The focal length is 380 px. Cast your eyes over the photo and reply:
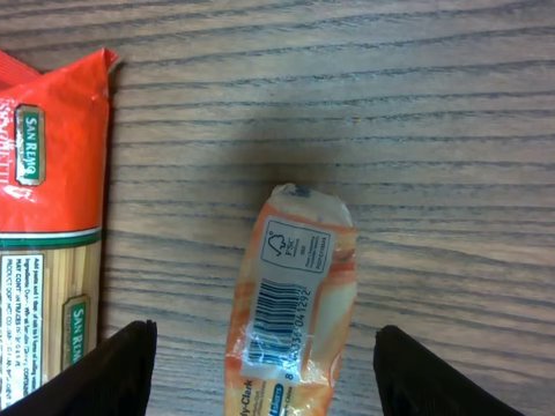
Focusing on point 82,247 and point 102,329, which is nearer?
point 82,247

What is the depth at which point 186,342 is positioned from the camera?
154 mm

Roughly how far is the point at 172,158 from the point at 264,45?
54mm

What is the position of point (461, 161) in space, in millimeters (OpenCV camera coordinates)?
(68, -17, 140)

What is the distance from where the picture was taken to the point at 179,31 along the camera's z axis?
0.137 metres

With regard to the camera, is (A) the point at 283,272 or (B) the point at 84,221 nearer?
(A) the point at 283,272

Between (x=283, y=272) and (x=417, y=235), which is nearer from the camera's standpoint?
(x=283, y=272)

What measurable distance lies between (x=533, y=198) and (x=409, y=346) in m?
0.096

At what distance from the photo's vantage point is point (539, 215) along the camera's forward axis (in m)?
0.141

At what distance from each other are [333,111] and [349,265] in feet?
0.217

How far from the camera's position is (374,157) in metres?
0.141

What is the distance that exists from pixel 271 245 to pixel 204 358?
0.086 metres

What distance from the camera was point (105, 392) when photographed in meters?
0.068

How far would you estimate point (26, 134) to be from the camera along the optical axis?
113 mm

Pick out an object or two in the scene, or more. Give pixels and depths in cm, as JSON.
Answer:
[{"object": "small orange packet", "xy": [291, 303], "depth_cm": 9.5}]

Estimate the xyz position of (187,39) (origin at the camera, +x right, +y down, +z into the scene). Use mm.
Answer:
(-33, -63, 138)

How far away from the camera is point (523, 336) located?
0.147m

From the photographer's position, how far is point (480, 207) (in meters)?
0.141
